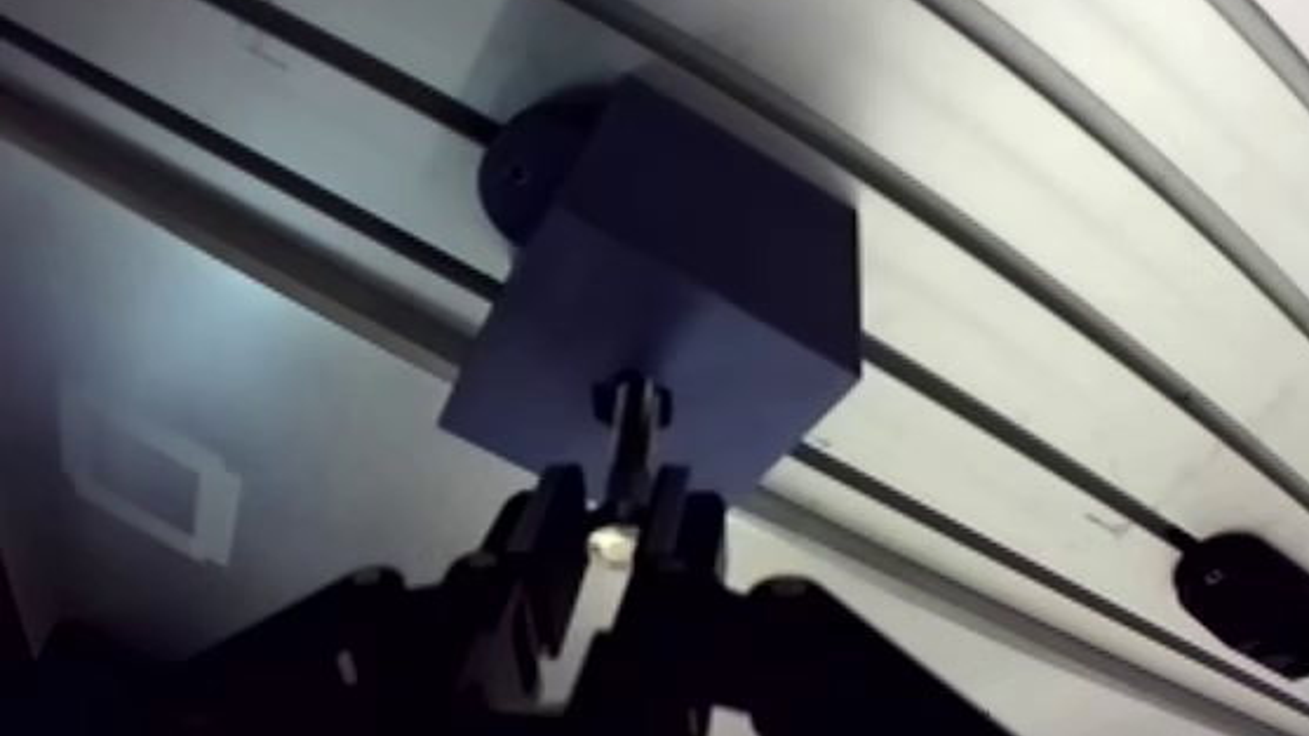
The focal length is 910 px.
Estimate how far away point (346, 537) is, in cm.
34.3
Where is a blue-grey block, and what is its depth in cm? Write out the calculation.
Location: (687, 259)
Edges: (521, 243), (826, 410)
Size in pixels = sqrt((826 - 521)^2 + (410 - 243)^2) = 348 px
Physical size ≈ 7.5 cm
Distance from the camera = focal length * physical size / size in pixels = 910 * 7.5 / 348 = 19.6 cm
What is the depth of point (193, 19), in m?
0.204
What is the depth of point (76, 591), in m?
0.411
